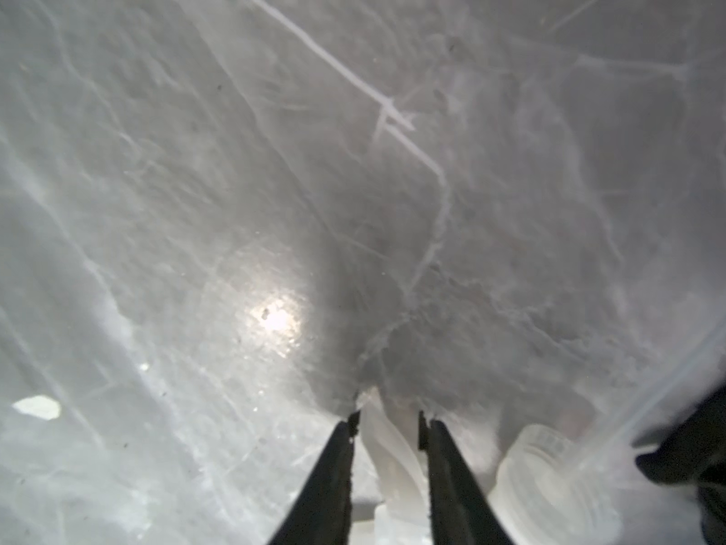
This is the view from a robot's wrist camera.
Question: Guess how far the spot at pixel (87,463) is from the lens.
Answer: From the lens, the spot at pixel (87,463) is about 0.110 metres away.

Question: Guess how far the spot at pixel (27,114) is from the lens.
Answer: From the lens, the spot at pixel (27,114) is about 0.079 metres away.

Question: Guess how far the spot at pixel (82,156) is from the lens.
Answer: From the lens, the spot at pixel (82,156) is about 0.081 metres away.

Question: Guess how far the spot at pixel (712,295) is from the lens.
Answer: From the lens, the spot at pixel (712,295) is about 0.089 metres away.

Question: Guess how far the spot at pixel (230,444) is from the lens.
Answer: From the lens, the spot at pixel (230,444) is about 0.108 metres away.

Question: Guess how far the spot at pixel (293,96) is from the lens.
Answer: From the lens, the spot at pixel (293,96) is about 0.076 metres away.

